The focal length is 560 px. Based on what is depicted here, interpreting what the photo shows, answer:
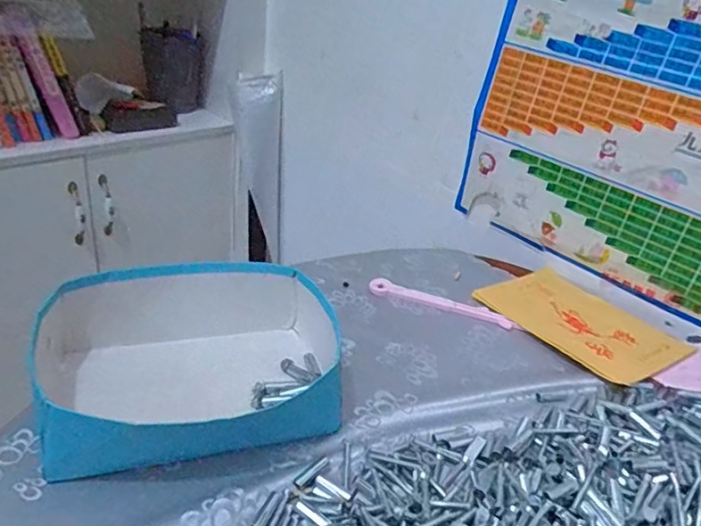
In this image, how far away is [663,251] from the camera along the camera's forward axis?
2.639 feet

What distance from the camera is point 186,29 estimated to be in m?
1.374

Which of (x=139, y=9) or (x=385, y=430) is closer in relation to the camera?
(x=385, y=430)

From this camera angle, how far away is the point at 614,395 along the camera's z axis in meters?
0.683

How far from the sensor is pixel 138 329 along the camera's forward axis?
66.7 centimetres

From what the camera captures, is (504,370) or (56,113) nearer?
(504,370)

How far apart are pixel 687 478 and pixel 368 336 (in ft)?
1.256

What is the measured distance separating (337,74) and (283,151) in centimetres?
25.3

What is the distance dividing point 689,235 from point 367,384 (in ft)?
1.646

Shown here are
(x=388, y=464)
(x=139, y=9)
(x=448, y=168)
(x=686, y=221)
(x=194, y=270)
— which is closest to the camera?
(x=388, y=464)

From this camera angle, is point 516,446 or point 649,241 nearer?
point 516,446

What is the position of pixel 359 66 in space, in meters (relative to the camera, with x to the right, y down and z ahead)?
(0.020, -0.421, 1.191)

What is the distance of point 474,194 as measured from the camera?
100.4 cm

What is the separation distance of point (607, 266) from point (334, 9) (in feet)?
2.475

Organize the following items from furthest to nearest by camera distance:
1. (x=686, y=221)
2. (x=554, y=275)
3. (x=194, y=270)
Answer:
(x=554, y=275) → (x=686, y=221) → (x=194, y=270)

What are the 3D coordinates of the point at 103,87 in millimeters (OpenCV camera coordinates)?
(-548, -388, 1230)

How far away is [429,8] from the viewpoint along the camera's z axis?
38.63 inches

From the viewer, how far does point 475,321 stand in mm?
800

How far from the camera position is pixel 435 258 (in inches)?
36.89

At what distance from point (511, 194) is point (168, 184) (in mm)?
794

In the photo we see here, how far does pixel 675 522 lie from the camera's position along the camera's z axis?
0.483m

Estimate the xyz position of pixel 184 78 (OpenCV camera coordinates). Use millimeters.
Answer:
(-424, -472, 1419)

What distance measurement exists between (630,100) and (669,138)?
2.97 inches
